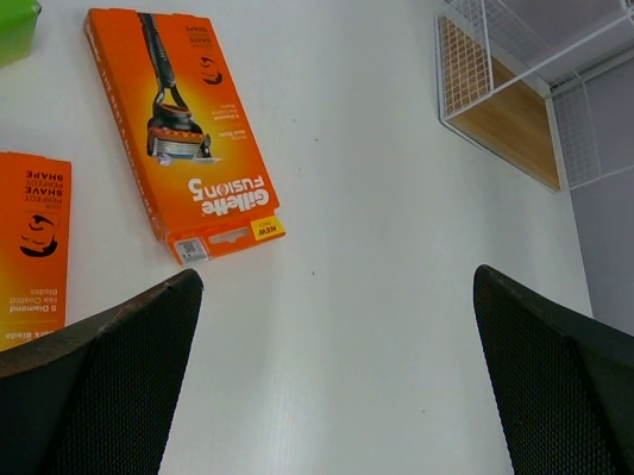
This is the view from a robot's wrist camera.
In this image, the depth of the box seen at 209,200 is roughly 34.9 centimetres.
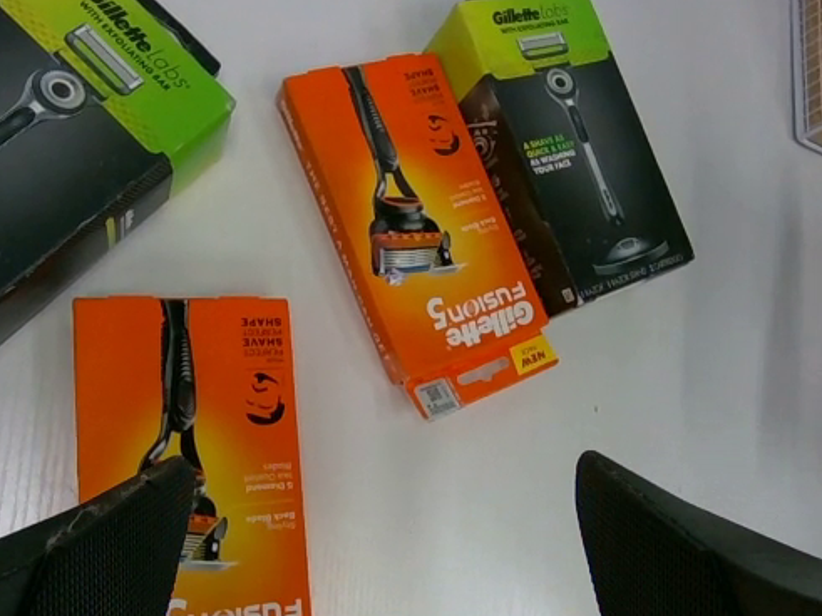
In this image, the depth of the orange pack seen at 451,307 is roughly 36.4 centimetres.
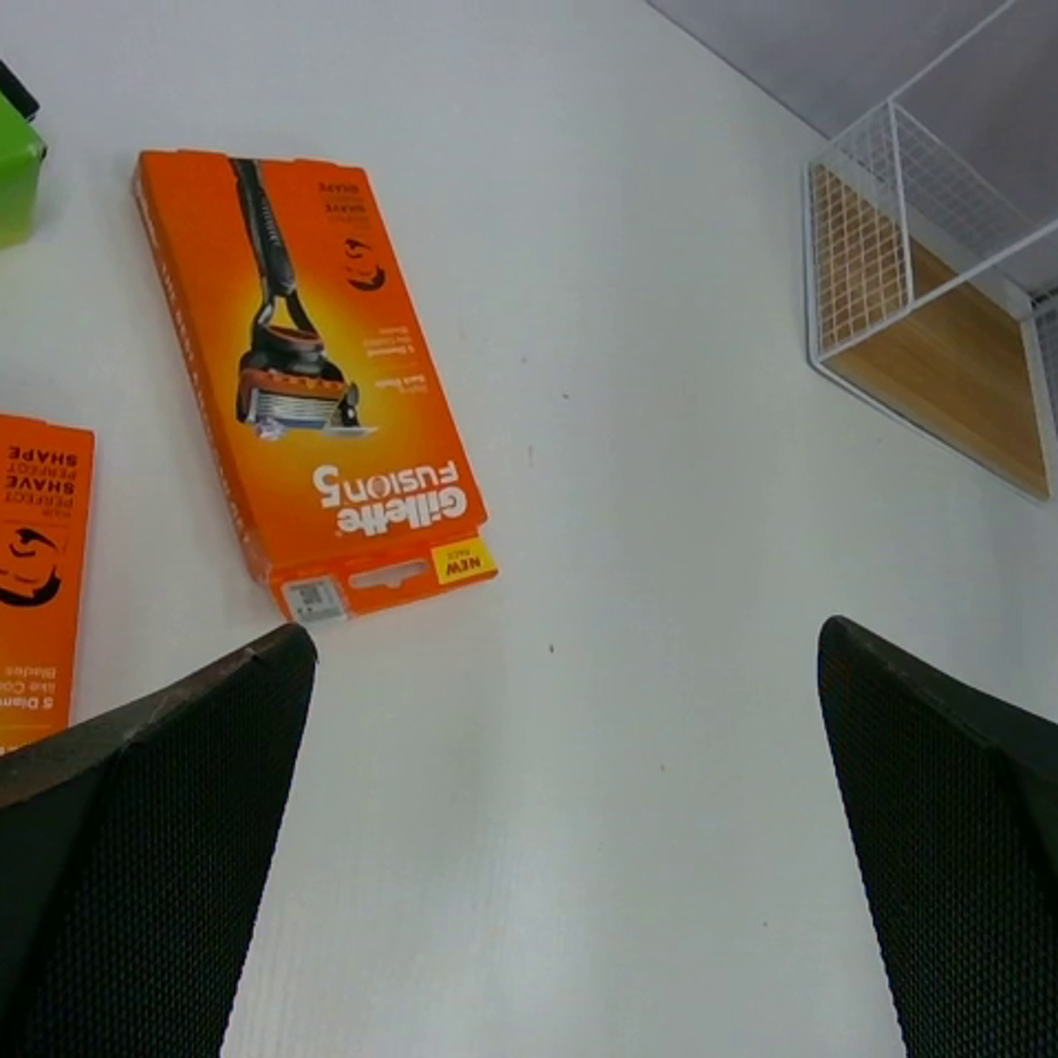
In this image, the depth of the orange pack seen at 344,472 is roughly 34.5 centimetres.
